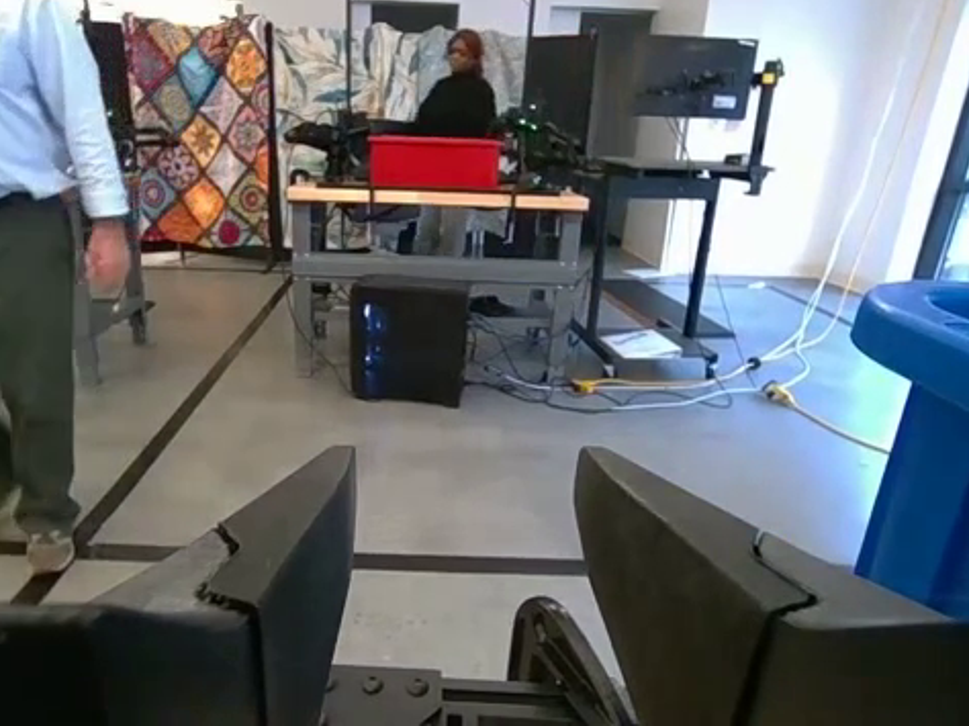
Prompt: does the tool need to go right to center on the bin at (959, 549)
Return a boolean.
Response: True

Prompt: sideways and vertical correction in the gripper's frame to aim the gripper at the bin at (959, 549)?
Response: In the end effector's frame, pointing the fingers straight at the bin at (959, 549) calls for a shift of 166 millimetres to the right and 72 millimetres down.

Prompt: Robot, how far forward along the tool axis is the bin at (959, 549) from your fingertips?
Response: Measured along the approach axis, the fingertips are short of the bin at (959, 549) by 81 millimetres.

